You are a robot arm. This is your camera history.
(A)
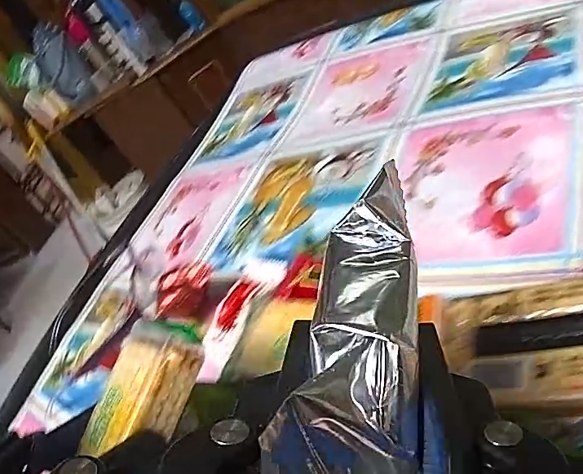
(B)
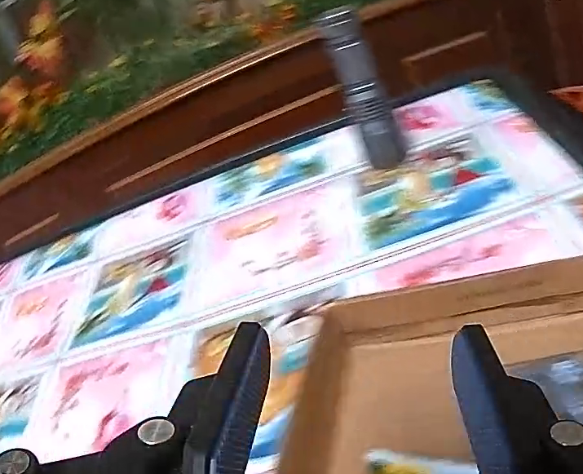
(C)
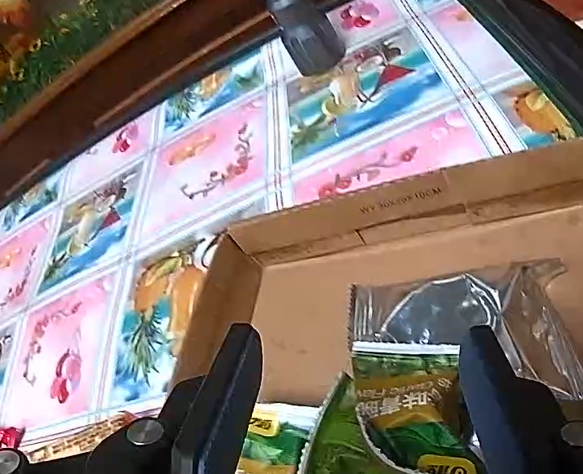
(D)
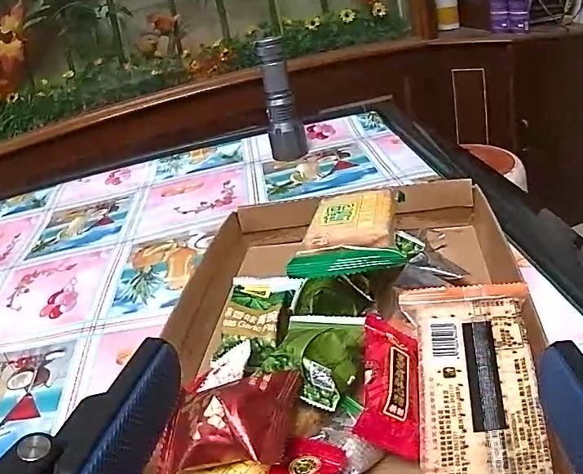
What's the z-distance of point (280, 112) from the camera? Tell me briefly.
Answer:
About 60.3 centimeters.
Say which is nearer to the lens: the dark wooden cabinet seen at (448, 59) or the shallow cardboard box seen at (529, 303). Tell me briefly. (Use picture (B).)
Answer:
Closer: the shallow cardboard box
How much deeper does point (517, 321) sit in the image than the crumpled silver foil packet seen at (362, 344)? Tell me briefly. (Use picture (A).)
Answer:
Approximately 8.7 centimeters.
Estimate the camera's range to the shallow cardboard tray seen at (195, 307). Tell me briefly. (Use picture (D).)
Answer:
The depth is 33.7 centimeters.
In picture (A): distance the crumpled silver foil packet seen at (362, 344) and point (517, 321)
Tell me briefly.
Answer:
Roughly 11.6 centimeters.
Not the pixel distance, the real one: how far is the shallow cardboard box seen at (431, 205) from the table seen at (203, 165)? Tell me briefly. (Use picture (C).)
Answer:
Estimated: 24.6 centimeters.
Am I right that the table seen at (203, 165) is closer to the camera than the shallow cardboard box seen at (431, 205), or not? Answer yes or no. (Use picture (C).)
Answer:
No
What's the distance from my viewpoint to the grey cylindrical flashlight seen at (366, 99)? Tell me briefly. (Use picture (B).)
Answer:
The camera is 43.2 centimeters from the grey cylindrical flashlight seen at (366, 99).
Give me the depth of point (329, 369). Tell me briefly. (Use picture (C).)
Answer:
I'd say 23.6 centimeters.
